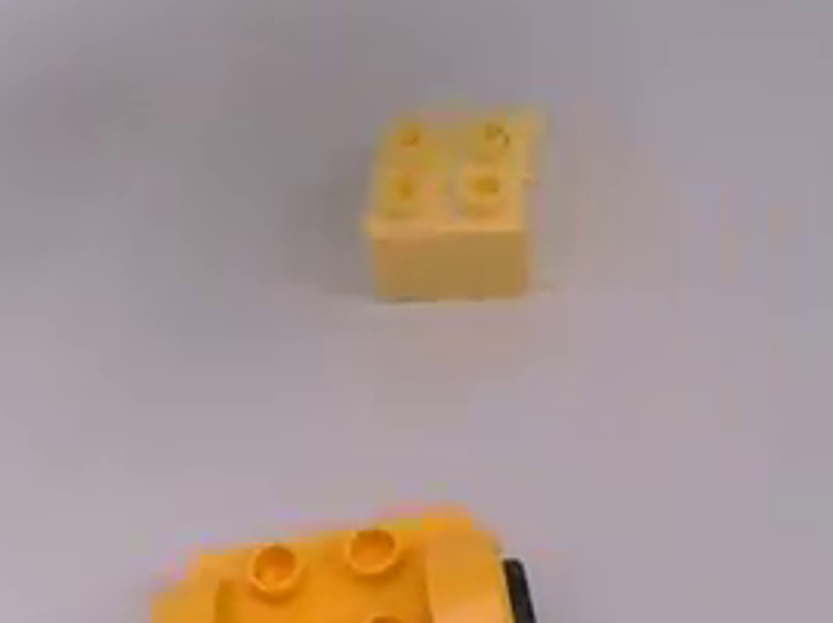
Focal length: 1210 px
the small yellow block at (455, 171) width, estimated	3.0 cm
